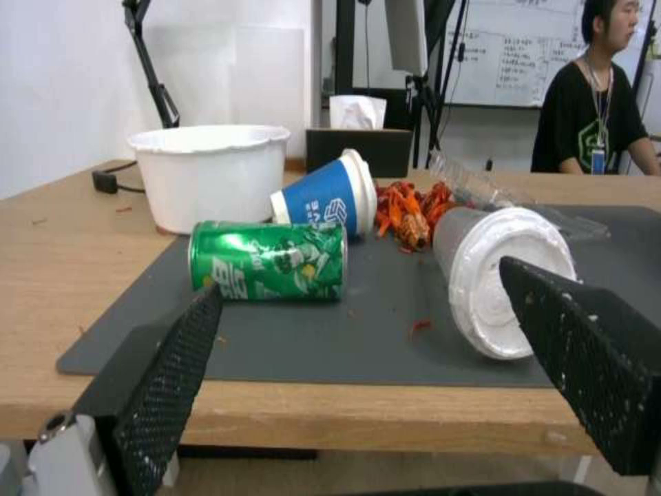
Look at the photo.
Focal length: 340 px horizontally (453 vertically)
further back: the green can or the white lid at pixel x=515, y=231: the green can
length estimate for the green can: 5.6 inches
